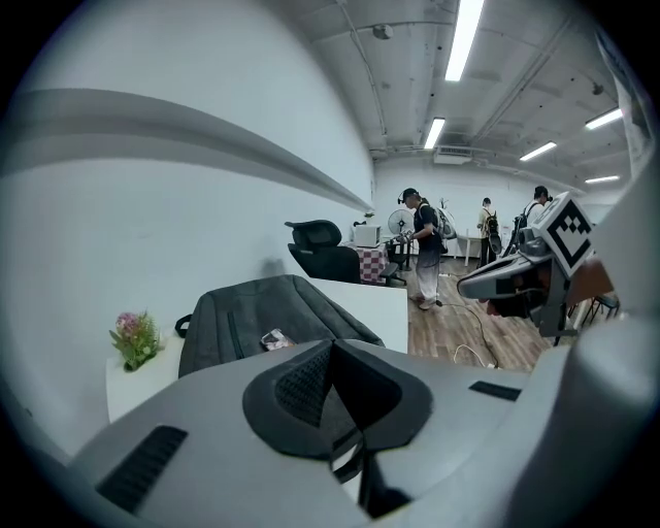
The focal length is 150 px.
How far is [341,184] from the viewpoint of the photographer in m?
1.730

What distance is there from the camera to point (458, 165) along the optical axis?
339.7cm

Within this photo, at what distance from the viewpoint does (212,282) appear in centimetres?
61.7

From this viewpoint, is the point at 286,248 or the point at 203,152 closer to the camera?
the point at 203,152

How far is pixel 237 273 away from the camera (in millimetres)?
747

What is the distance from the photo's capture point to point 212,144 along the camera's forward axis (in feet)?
1.711

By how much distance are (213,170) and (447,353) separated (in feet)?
6.518

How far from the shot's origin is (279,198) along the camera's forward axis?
1.021 meters

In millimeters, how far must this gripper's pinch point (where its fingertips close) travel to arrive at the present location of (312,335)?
199

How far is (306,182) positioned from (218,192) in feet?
2.891

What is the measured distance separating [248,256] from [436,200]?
4.955 meters

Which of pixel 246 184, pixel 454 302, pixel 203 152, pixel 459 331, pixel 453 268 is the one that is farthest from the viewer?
pixel 453 268

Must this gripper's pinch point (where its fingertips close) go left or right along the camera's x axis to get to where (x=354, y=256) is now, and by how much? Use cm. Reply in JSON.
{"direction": "right", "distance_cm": 10.3}

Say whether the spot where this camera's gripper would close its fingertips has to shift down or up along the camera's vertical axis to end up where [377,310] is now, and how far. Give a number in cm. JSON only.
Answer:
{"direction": "down", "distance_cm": 9.1}

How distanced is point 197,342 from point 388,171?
5.241m

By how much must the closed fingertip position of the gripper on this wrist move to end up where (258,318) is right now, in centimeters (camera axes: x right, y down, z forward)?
(-17.1, 6.9, 21.1)

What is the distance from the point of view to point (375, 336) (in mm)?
250

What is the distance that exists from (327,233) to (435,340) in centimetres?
138.1

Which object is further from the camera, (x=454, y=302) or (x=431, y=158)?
(x=431, y=158)

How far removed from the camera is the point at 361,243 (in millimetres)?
1884

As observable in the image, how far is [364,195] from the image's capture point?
118.21 inches

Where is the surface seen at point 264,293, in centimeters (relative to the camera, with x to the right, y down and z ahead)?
(-17.5, 7.9, 38.7)

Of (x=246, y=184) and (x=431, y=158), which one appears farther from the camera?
(x=431, y=158)

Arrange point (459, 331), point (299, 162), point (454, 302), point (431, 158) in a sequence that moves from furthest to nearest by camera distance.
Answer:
point (431, 158)
point (454, 302)
point (459, 331)
point (299, 162)

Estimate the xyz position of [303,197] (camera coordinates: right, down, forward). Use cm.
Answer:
(-24.1, -58.1, 129.7)

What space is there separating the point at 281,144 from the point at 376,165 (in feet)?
14.692

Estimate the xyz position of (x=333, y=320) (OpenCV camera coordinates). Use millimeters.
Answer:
(5, 118, 313)
